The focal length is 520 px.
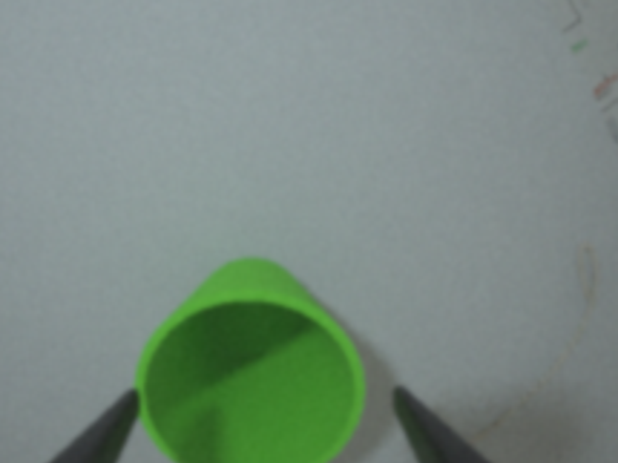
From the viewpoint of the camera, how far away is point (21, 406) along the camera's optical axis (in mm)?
231

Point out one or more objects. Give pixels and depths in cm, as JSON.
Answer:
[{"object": "cup", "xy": [251, 381], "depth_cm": 21.1}]

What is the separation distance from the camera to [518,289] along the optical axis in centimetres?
24.4

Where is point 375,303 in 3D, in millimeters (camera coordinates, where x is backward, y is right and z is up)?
(-237, 30, -33)

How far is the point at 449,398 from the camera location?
0.822 feet

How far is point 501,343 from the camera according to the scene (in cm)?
24.8

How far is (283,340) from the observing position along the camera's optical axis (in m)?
0.232

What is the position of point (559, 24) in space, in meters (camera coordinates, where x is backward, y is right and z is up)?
(-0.224, 0.125, 0.097)

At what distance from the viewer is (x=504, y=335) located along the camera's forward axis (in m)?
0.247

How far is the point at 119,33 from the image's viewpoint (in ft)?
0.673

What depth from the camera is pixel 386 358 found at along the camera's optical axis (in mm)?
243
